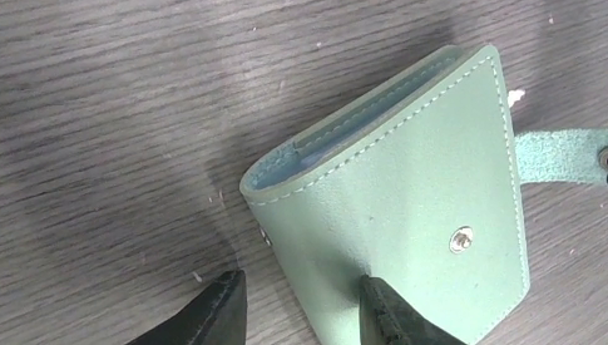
### By what amount is pixel (482, 217) deeper than pixel (312, 168)?
3.5 centimetres

### Judging from the image, how far is the stud located at (461, 238) from pixel (424, 139)?
3.9 centimetres

### How far does the stud located at (461, 238) lie from the point of view of this shot?
16.2 centimetres

### Tell me which of pixel (364, 141) and pixel (571, 291) sits nearer to the lens.
pixel (364, 141)

### Pixel (476, 126) to pixel (312, 168), how far?
5.1 centimetres

### Is pixel (476, 126) more distant from the camera than 7 centimetres?
yes

